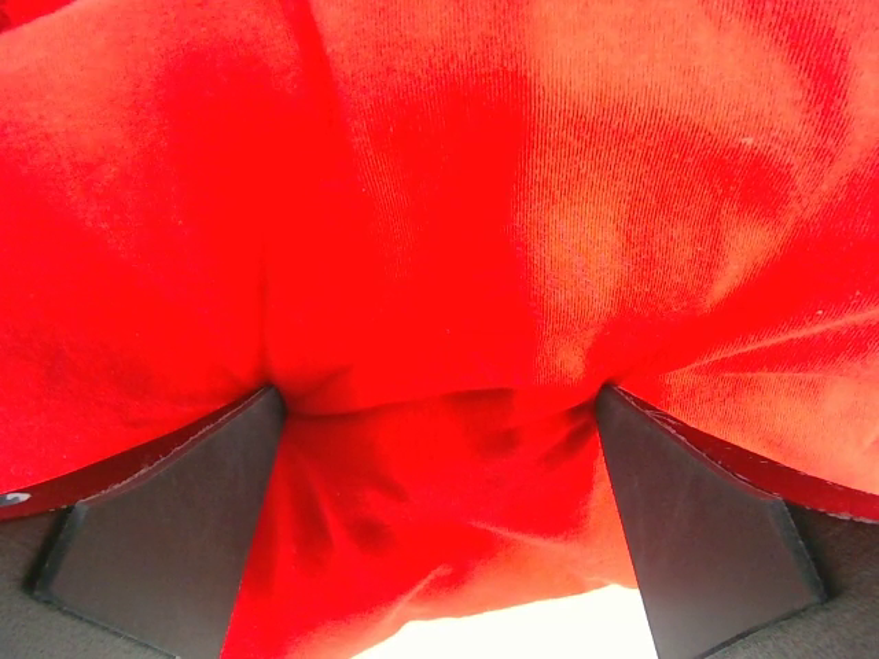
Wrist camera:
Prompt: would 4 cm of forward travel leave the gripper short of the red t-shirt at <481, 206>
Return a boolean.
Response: false

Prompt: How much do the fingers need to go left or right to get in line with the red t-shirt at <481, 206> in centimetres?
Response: 1.3 cm to the right

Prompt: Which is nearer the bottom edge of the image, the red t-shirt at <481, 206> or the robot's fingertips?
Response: the robot's fingertips

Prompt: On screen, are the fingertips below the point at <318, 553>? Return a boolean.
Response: false

